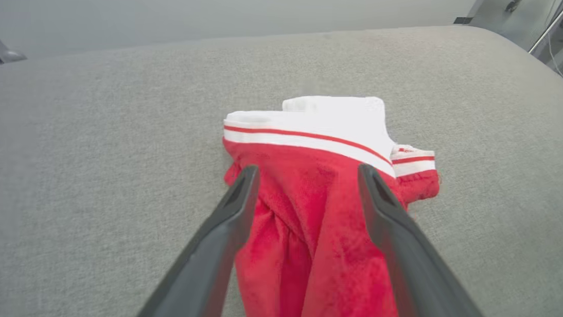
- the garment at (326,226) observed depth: 0.155 meters
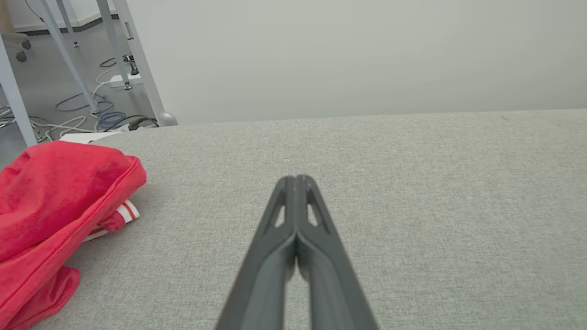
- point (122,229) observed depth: 0.306 meters
